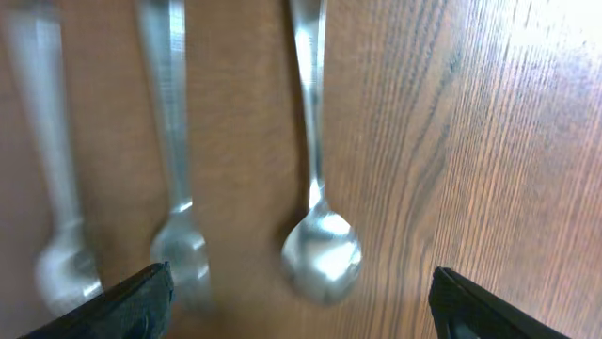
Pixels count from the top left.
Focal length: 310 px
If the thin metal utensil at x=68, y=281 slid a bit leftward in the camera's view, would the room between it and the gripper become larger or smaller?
larger

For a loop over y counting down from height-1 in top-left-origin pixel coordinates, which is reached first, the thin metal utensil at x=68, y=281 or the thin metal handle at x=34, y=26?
the thin metal utensil

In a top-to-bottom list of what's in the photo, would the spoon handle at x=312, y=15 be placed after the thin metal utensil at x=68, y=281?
no

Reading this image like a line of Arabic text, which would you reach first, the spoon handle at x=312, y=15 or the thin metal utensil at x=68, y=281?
the spoon handle

